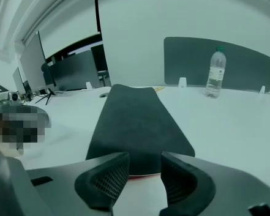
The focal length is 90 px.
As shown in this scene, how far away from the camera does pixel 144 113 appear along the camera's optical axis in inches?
11.55

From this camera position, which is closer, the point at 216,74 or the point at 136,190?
the point at 136,190

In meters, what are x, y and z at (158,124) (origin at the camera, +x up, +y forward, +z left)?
(-0.047, 0.252, -0.065)

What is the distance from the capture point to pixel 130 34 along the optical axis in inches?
23.81

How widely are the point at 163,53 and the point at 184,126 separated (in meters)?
0.601

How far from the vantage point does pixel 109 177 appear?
0.071 m

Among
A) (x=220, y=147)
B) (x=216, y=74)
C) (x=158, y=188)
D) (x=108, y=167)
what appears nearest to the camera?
(x=108, y=167)

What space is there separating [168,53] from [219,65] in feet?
0.774

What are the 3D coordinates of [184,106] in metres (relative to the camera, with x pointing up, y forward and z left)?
(0.004, 0.312, -0.180)

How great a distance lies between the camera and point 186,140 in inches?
7.72

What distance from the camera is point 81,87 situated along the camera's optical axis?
64.7 centimetres

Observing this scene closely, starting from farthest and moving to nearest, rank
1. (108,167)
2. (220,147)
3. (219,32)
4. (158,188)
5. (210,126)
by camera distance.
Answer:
(219,32), (210,126), (220,147), (158,188), (108,167)

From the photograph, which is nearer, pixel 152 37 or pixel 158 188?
pixel 158 188

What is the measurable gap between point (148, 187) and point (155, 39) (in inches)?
31.20

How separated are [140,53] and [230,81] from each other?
0.646m

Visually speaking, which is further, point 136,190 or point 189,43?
point 189,43

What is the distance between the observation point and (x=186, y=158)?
0.078m

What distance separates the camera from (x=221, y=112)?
244 millimetres

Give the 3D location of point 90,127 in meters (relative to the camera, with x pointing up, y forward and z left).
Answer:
(-0.064, 0.293, 0.148)

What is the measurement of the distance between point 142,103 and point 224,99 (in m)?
0.367

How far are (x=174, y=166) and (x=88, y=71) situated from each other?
66.0 cm

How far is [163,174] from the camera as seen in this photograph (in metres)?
0.096

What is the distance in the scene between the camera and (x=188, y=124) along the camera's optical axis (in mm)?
241
